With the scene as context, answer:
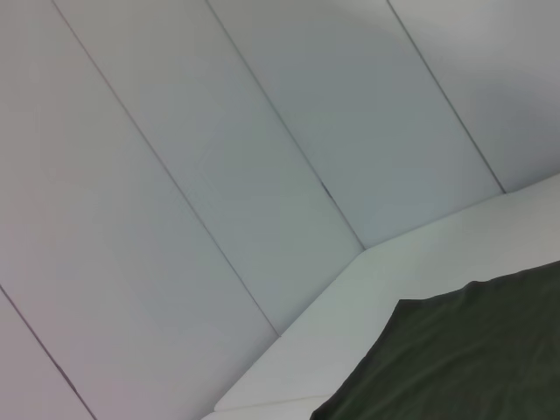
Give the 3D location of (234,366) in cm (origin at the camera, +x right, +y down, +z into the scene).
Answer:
(-9.9, 29.3, 102.5)

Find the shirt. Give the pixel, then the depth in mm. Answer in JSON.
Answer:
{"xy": [464, 359], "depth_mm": 572}

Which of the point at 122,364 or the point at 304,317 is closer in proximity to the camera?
the point at 122,364

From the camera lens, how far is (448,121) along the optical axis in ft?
3.352

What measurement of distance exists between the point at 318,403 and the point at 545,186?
1.841ft

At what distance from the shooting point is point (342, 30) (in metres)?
1.044

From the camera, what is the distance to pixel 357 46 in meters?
1.047

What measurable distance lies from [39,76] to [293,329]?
669mm

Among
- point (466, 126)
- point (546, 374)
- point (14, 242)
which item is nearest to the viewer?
point (546, 374)

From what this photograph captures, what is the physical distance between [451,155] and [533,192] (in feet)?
0.561

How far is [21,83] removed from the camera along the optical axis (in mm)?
914

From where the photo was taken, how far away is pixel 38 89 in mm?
929

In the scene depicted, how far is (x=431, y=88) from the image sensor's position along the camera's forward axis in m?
1.008

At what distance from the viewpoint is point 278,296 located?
3.690 feet

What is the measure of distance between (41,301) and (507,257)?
71.3cm

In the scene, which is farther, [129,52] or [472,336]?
[129,52]

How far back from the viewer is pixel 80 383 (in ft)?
2.814

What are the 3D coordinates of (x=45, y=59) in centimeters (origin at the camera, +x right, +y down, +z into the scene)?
(-42.3, -27.4, 94.8)
